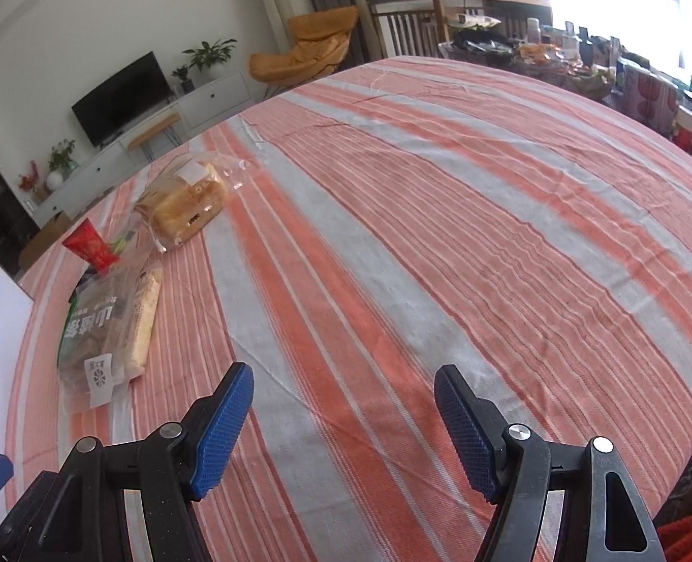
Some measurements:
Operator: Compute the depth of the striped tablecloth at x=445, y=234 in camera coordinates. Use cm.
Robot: Somewhere near 18.5 cm.
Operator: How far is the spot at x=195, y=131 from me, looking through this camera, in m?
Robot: That's 2.235 m.
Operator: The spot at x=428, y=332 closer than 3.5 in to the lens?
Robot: Nope
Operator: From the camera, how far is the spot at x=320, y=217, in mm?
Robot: 225 mm from the camera.
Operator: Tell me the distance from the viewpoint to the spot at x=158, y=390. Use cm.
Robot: Estimated at 15.8 cm.
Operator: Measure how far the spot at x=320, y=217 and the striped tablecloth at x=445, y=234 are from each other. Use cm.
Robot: Roughly 9.1 cm in a straight line.
